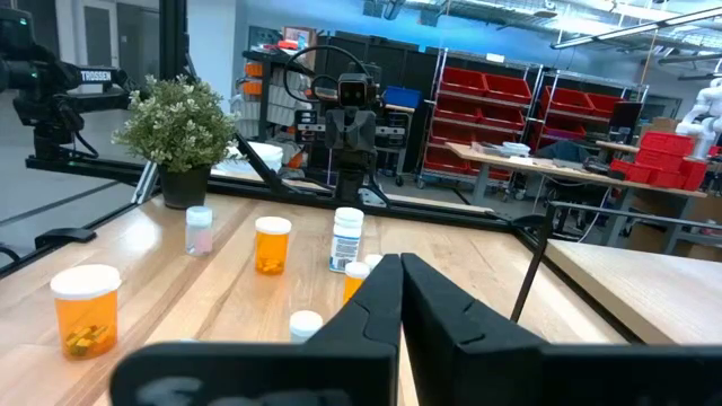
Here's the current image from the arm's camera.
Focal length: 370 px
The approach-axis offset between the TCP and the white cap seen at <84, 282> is 153 mm.
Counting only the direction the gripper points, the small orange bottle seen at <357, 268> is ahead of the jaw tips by 252 mm.
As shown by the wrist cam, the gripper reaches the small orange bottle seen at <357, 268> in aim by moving down.
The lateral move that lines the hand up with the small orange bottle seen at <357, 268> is 17 mm to the left.
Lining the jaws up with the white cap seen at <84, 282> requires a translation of 234 mm to the left and 104 mm down.
